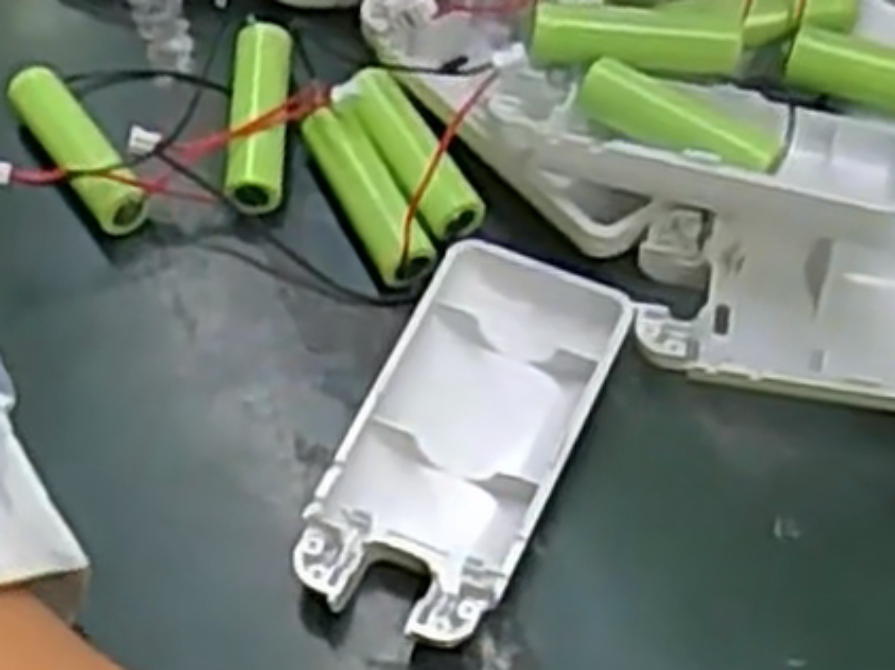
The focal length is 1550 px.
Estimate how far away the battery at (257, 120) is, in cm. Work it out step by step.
Edges: (267, 21), (251, 216)
True span: about 4.9 cm
Span in pixels = sqrt((267 - 251)^2 + (216 - 21)^2) = 196 px
Depth = focal length * true span / span in pixels = 1550 * 4.9 / 196 = 38.8 cm
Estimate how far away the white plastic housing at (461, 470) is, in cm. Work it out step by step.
Edges: (512, 251), (338, 614)
True span: about 9.0 cm
Span in pixels = sqrt((512 - 338)^2 + (614 - 251)^2) = 403 px
Depth = focal length * true span / span in pixels = 1550 * 9.0 / 403 = 34.6 cm
